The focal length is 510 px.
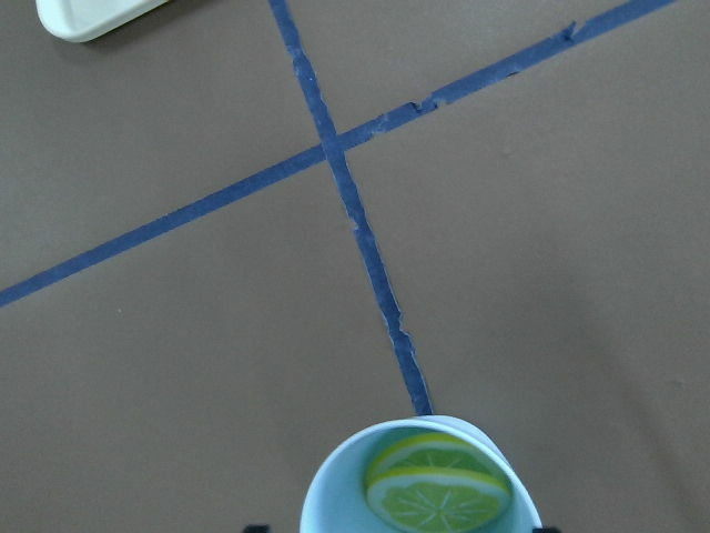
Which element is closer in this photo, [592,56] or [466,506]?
[466,506]

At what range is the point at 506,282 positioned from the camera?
0.801 feet

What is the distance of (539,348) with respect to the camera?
0.776ft

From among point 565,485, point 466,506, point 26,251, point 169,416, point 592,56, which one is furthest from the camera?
point 26,251

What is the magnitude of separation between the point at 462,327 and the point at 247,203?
13.4cm

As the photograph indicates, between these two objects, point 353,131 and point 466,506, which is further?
point 353,131

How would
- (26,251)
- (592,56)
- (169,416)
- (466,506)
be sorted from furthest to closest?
(26,251) → (169,416) → (592,56) → (466,506)

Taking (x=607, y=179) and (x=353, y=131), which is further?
(x=353, y=131)

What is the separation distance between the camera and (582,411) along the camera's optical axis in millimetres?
228

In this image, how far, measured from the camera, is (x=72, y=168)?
1.059ft

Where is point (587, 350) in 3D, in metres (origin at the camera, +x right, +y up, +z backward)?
(0.104, -0.038, -0.231)

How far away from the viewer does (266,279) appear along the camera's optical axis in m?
0.277

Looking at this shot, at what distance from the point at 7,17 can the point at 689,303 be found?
1.492ft

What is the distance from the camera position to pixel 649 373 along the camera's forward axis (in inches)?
8.78

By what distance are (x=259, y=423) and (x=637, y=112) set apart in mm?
240

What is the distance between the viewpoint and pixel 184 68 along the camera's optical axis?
310 millimetres

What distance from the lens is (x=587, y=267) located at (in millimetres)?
235

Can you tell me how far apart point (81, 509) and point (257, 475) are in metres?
0.112

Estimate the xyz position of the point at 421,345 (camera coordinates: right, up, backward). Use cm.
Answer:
(3.2, -4.0, -25.1)

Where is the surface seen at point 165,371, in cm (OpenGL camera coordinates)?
(-10.6, -6.0, -28.7)

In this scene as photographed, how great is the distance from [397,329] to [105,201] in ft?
0.642

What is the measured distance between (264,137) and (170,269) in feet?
0.304

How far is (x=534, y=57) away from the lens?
0.254m
